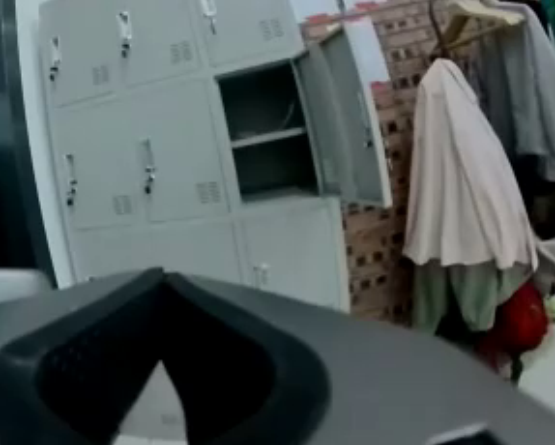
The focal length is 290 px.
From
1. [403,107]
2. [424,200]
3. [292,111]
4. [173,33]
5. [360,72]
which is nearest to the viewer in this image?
[360,72]

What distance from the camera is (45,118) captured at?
0.757 m

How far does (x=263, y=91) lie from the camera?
3.597 feet

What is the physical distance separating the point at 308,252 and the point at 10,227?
0.916 m

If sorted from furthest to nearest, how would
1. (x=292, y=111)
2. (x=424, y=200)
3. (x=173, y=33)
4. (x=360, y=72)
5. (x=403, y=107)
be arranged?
1. (x=403, y=107)
2. (x=424, y=200)
3. (x=292, y=111)
4. (x=173, y=33)
5. (x=360, y=72)

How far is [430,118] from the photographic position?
105.0 cm

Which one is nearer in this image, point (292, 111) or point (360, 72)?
point (360, 72)

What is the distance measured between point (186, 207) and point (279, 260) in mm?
322

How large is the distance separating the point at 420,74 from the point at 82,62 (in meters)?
1.427

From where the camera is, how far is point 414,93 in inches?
50.08

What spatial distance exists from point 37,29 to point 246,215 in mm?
1066

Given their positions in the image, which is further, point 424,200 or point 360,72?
point 424,200

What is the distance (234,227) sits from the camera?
0.906 m

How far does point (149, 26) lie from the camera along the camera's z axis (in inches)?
27.58

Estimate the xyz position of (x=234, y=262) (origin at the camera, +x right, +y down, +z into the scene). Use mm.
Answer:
(-125, 123, 938)

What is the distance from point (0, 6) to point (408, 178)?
5.775 feet

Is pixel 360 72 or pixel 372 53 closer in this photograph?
pixel 360 72

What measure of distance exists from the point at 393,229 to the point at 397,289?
302 millimetres

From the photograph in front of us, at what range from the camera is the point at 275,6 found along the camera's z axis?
73.6 cm

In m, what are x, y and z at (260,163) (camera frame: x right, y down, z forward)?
(-0.064, -0.234, 1.199)

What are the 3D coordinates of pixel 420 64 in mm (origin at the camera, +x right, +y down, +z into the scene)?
(699, -642, 1240)

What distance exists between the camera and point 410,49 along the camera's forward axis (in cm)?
121.6

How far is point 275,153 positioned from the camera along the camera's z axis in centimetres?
119.3
